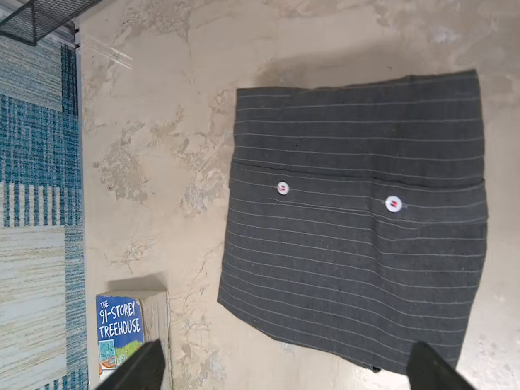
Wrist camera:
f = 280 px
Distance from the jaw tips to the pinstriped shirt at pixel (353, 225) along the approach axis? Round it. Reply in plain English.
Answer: The forward offset of the pinstriped shirt at pixel (353, 225) from the gripper's fingertips along the approach axis is 14 centimeters.
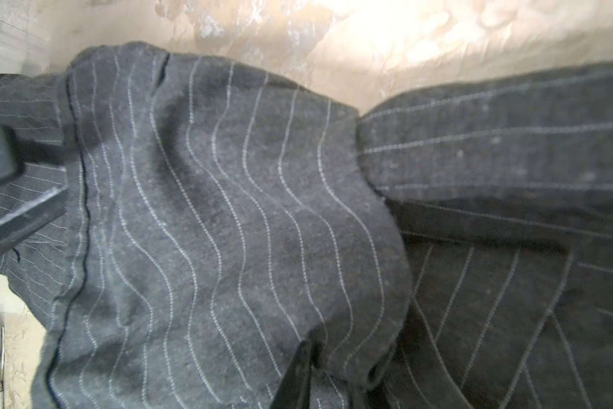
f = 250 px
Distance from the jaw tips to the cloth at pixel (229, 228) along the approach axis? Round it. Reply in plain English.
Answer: The forward offset of the cloth at pixel (229, 228) from the gripper's fingertips along the approach axis is 2 centimeters.
